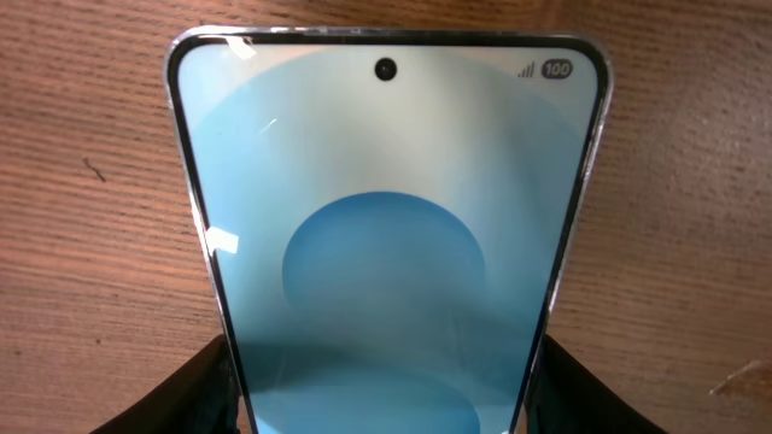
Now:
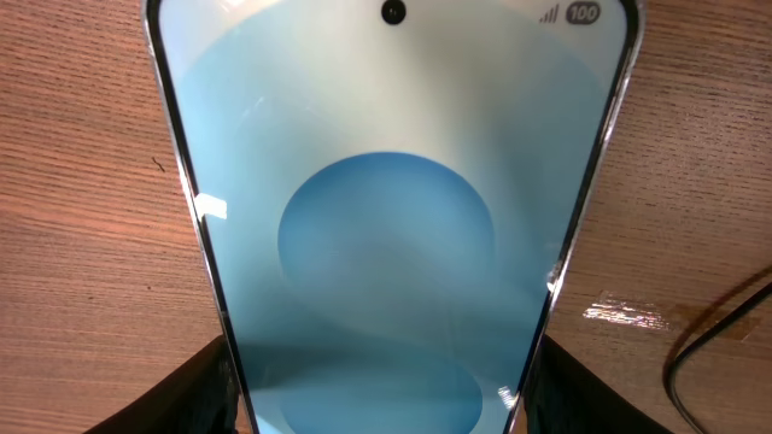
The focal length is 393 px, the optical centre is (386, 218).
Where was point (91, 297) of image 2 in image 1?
[18, 351]
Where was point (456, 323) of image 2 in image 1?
moved
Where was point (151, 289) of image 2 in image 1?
[101, 344]
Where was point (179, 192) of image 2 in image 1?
[130, 213]
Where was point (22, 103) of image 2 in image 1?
out of view
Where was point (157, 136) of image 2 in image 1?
[89, 127]
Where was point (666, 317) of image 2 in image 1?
out of view
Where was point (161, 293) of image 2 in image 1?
[115, 348]
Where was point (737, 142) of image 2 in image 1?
out of view
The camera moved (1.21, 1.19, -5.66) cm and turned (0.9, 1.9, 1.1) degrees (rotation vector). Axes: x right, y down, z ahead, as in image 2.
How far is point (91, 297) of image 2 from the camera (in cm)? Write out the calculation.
Same point in image 1: (18, 351)
Lens distortion: small
Without the rotation = (18, 351) rotated by (-0.9, -1.9, -1.1) degrees = (-7, 370)
Disparity in x = -7 - 91 = -98 px
Pixels from centre = -7 - 386 = -393 px
Depth = (focal length * move right - pixels from centre * move ahead) / disparity = (393 * 1.21 - (-393) * (-5.66)) / (-98) = (475.53 - 2224.38) / (-98) = -1748.85 / (-98) = 17.8 cm
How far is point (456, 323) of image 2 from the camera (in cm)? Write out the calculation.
Same point in image 1: it moved, so can't triangulate
Estimated depth ~ 7.9 cm
